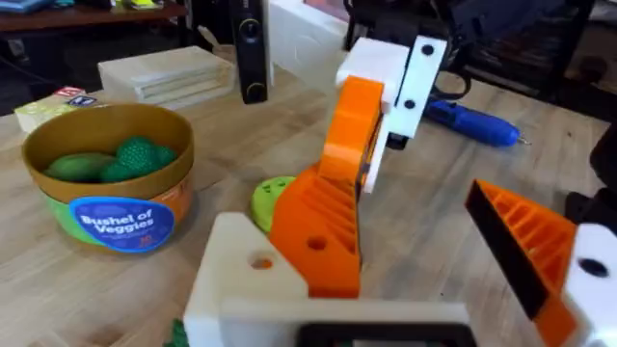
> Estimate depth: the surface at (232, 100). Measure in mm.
642 mm
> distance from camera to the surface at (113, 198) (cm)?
27.8 cm
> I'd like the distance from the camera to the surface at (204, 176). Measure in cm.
45.5 cm
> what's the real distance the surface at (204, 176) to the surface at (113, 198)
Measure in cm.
17.9 cm
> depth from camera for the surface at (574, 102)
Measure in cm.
150.3 cm
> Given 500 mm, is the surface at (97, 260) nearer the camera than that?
Yes
